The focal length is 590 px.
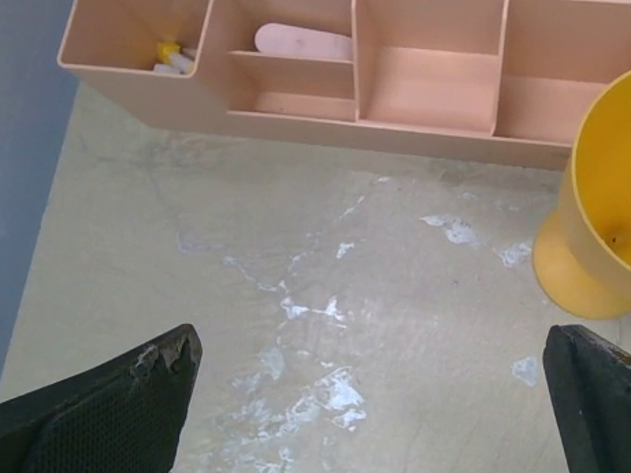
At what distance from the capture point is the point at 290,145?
1.320 ft

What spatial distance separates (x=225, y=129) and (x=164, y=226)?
77mm

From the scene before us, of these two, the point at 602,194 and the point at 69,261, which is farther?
the point at 69,261

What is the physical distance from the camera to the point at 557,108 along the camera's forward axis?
35.3 centimetres

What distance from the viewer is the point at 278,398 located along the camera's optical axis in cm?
36.8

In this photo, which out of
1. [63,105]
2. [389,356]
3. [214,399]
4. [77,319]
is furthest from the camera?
[63,105]

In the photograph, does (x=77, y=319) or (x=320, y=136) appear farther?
(x=77, y=319)

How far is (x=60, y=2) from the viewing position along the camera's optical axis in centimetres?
46.4

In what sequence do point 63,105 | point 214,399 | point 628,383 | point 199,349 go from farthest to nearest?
point 63,105, point 214,399, point 199,349, point 628,383

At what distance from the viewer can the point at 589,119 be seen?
19.2 cm

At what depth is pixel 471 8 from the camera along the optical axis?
307 millimetres

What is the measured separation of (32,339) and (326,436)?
0.693 ft

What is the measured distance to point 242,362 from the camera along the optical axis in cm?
38.0

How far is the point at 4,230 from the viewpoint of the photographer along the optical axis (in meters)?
0.442

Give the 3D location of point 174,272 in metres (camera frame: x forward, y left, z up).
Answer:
(0.406, 0.090, -0.024)

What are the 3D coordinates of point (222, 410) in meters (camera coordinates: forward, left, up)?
(0.377, 0.055, -0.108)

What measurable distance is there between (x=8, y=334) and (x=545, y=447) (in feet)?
1.231

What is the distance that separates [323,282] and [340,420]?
0.085 meters

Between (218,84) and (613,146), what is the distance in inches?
8.76

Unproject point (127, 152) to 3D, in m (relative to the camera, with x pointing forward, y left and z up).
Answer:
(0.436, 0.128, 0.059)

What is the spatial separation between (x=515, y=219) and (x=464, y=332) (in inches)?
3.01

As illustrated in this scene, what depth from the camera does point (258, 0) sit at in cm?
34.8
